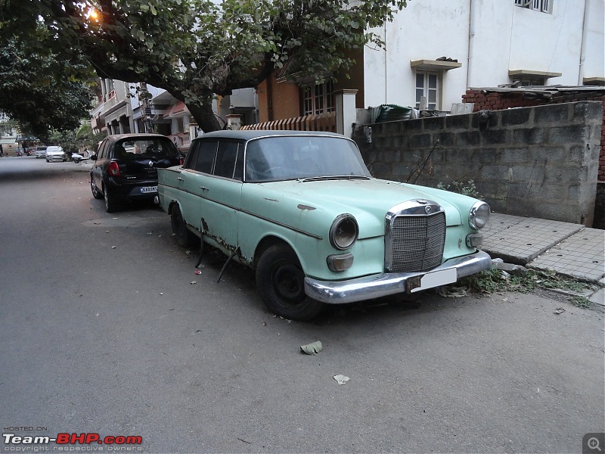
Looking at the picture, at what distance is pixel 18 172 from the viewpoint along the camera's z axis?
23125 millimetres

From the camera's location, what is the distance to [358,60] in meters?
9.39

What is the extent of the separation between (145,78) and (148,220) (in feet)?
9.14

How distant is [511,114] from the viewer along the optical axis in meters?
6.16

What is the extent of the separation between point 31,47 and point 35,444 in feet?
22.5

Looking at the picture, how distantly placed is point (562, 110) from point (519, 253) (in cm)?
223

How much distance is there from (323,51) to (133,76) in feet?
12.8

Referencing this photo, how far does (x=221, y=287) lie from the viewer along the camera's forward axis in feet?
15.0

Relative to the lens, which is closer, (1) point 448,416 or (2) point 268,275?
(1) point 448,416

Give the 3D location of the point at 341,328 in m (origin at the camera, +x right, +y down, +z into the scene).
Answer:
(0.34, 0.88, 3.49)

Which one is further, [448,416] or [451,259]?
[451,259]

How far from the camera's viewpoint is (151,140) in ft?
29.9

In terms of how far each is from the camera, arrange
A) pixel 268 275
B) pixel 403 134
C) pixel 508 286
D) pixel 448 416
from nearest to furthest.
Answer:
pixel 448 416 → pixel 268 275 → pixel 508 286 → pixel 403 134

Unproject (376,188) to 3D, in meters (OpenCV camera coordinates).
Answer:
(0.72, -0.37, 3.94)

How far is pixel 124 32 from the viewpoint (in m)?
6.73

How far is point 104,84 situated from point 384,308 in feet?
133

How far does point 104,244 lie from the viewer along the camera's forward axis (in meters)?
6.52

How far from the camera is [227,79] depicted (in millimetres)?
8664

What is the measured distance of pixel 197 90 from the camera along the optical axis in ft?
27.2

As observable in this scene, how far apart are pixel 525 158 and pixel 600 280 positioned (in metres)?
2.44

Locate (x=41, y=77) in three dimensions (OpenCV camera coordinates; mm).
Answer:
(-4932, -2819, 7664)

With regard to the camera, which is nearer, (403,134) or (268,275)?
(268,275)

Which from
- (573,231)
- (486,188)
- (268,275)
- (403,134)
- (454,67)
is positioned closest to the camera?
(268,275)
